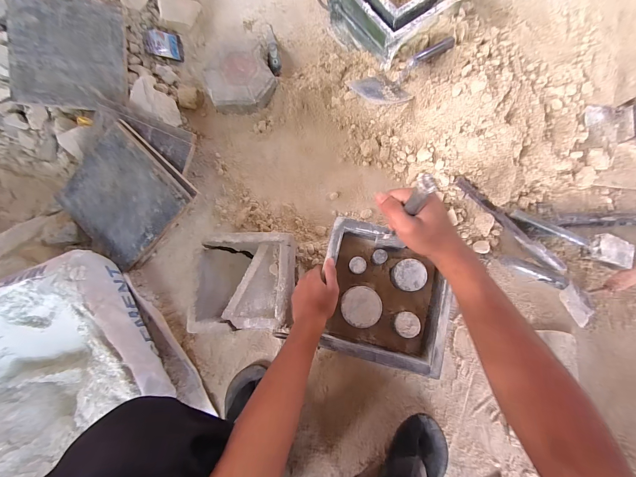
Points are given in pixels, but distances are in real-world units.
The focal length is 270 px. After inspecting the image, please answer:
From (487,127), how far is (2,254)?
119.9 centimetres

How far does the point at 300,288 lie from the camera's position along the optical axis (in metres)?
0.489

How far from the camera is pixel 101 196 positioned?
61.8 cm

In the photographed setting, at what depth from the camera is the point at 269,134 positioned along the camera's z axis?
697mm

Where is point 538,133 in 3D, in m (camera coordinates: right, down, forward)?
(0.495, -0.236, 0.599)

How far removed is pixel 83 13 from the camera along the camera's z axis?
0.656 metres

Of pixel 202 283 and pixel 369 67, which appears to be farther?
pixel 369 67

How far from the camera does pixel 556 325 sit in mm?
572

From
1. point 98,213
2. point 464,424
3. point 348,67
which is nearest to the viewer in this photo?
point 464,424

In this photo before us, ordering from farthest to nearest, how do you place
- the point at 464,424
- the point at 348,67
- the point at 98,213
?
the point at 348,67, the point at 98,213, the point at 464,424

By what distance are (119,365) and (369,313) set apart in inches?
19.83

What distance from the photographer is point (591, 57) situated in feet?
2.160

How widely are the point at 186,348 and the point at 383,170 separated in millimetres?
634

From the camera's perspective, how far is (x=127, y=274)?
0.657 meters

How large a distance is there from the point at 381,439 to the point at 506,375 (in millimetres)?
389

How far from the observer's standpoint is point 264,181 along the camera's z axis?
26.70 inches

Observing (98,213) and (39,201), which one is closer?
(98,213)

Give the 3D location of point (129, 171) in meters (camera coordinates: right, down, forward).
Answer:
(-0.427, -0.152, 0.606)

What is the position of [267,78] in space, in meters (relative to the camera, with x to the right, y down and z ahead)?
(-0.127, -0.403, 0.673)

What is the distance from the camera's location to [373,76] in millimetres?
662

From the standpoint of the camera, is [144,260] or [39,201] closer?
[144,260]

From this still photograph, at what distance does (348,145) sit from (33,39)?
79.8cm

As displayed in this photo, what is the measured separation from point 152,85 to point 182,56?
6.41 inches
